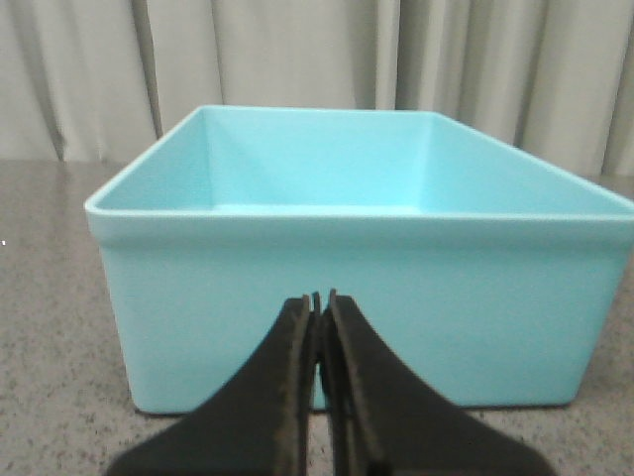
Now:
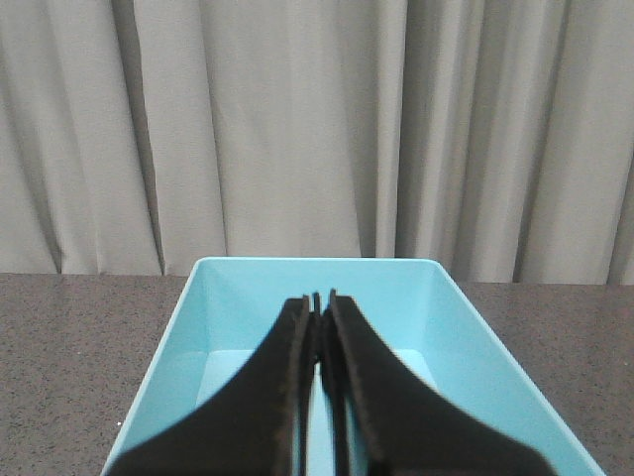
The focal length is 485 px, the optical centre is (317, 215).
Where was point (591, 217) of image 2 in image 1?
[591, 100]
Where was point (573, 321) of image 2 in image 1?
hidden
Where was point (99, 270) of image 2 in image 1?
[100, 156]
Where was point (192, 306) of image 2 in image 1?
[196, 139]
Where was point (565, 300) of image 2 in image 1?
hidden
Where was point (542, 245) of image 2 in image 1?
[541, 133]
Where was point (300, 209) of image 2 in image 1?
[300, 93]
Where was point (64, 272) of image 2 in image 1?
[65, 158]
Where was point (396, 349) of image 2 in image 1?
[397, 206]
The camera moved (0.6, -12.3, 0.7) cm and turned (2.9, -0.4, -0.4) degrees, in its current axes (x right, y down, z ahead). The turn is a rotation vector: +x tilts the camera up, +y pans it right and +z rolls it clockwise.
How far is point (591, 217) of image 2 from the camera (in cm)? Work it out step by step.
Same point in image 1: (591, 100)
Lens distortion: small
With the camera's turn undone = (591, 100) rotated by (-2.9, 0.4, 0.4) degrees = (593, 127)
Parallax in y = 127 - 217 = -90 px
Pixels from centre = 127 - 215 = -88 px
Depth = (focal length × move down - pixels from centre × move ahead) / parallax = (485 × (-12.3) - (-88) × 0.7) / (-90) = (-5965.5 - (-61.6)) / (-90) = -5903.9 / (-90) = 65.6 cm
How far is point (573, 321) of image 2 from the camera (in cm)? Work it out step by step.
Same point in image 1: hidden, so can't triangulate
Depth by eye ≈ 58.9 cm
